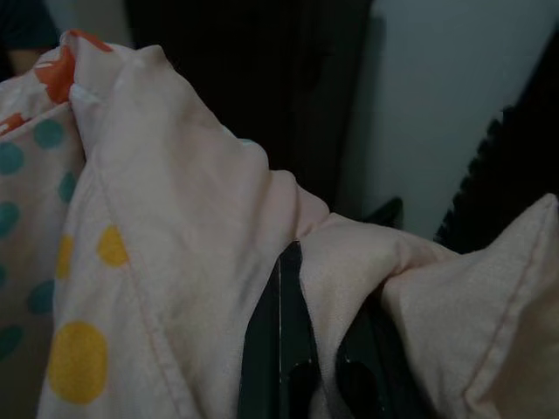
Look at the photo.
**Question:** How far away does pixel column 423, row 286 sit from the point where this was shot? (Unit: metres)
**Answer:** 0.072 m

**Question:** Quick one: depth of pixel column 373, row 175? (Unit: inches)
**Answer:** 40.6 in

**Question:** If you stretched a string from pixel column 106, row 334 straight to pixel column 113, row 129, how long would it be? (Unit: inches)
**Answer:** 3.4 in

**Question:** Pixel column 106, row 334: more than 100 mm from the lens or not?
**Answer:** no

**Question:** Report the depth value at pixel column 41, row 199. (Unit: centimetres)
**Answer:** 14.4 cm

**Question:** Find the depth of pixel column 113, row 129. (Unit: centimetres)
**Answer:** 14.0 cm

